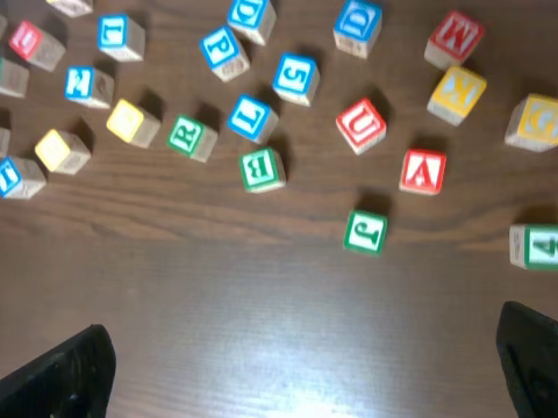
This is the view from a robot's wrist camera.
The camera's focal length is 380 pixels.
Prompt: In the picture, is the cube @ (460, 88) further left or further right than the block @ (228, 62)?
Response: right

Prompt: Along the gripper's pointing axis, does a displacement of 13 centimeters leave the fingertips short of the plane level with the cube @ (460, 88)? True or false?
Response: true

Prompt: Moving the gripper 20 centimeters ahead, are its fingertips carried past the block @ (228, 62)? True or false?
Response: false

